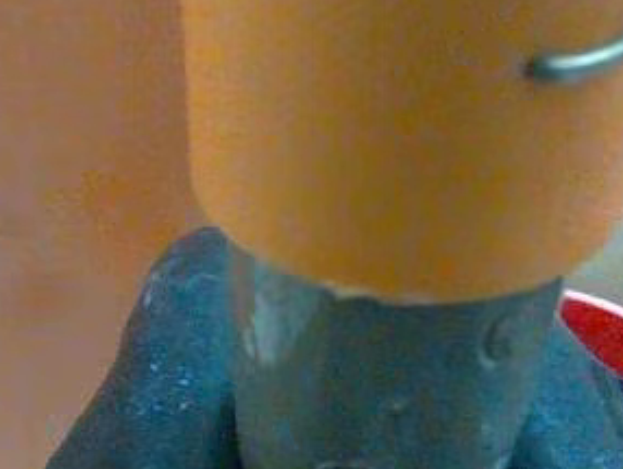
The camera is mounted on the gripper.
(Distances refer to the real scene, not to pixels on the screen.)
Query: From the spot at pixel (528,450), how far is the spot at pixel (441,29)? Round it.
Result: approximately 3 centimeters
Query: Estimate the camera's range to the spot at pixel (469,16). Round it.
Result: approximately 5 centimeters
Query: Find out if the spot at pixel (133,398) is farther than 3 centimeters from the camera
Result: yes
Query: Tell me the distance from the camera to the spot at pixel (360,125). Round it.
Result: approximately 5 centimeters
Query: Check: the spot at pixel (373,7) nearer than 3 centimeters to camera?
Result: no
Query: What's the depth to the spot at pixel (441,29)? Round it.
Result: approximately 5 centimeters
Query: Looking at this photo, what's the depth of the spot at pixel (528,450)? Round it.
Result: approximately 6 centimeters
